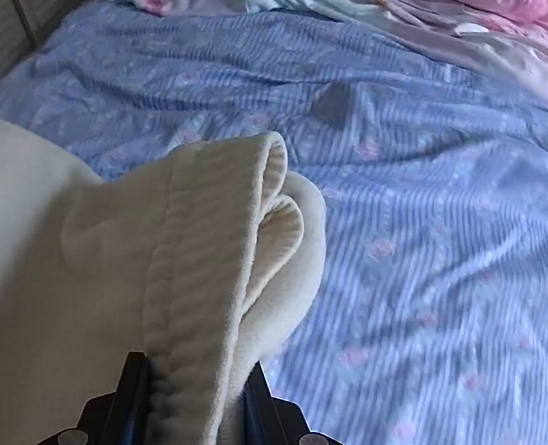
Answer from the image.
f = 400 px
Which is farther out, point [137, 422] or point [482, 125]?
Point [482, 125].
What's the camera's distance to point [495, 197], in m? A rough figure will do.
About 0.35 metres.
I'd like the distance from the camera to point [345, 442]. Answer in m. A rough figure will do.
About 0.24 metres.
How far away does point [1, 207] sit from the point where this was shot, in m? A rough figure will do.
About 0.20 metres.
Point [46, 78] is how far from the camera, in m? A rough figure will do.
About 0.43 metres.
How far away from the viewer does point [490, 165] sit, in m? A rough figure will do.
About 0.34 metres.
